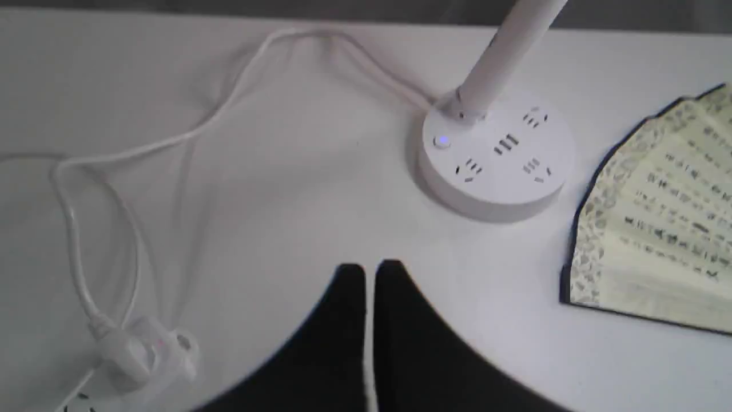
Q1. What's the z-distance of the power strip at column 142, row 355 from the camera (inches)?
A1. Approximately 14.2 inches.

Q2. Quick one: depth of pixel column 42, row 190 (inches)?
A2. Estimated at 19.4 inches.

Q3. What's the distance to pixel column 563, row 169 from the camera position (inches)?
A3. Roughly 18.6 inches.

Q4. From this vantage point, how far off is pixel column 211, row 231 (inches)?
A4. Around 18.5 inches.

